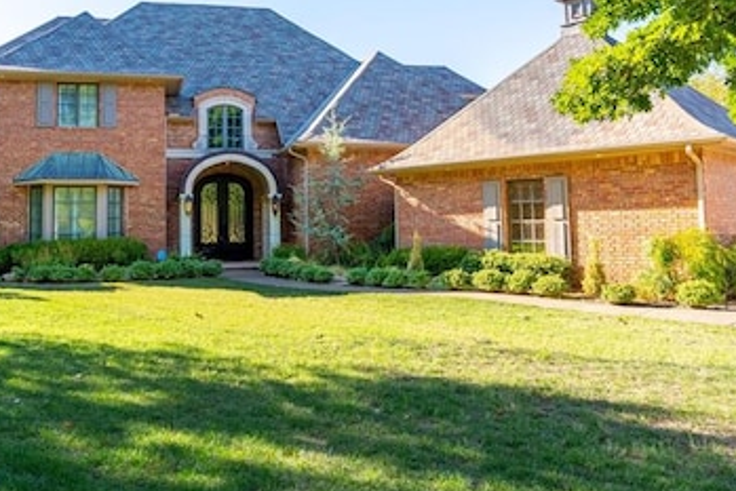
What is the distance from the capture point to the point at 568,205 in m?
14.5

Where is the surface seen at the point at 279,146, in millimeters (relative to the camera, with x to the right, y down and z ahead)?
(-2923, -3236, 21468)

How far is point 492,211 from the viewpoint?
51.4 ft

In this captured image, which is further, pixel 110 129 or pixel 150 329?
pixel 110 129

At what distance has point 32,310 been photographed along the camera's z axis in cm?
978

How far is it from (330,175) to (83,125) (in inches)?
275

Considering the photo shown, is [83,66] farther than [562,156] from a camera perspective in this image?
Yes

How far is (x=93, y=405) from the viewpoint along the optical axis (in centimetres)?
488

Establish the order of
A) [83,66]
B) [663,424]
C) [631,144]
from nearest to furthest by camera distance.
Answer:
[663,424], [631,144], [83,66]

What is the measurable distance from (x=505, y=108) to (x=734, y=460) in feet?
42.4

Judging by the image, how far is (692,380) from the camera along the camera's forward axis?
21.6 feet

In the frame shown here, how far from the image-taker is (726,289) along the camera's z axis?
12.7m

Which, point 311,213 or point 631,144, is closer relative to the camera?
point 631,144

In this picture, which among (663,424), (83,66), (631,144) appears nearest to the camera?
(663,424)

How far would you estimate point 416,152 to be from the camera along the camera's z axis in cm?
1725

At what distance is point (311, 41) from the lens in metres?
25.6

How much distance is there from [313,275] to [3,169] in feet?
28.8

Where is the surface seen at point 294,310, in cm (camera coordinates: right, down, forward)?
(-119, 99, 1056)

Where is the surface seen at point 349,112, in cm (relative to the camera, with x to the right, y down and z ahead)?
(-63, -411, 2047)

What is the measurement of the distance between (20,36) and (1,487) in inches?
856

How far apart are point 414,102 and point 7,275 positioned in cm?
1324

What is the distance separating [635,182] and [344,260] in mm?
7991

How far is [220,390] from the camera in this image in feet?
17.8
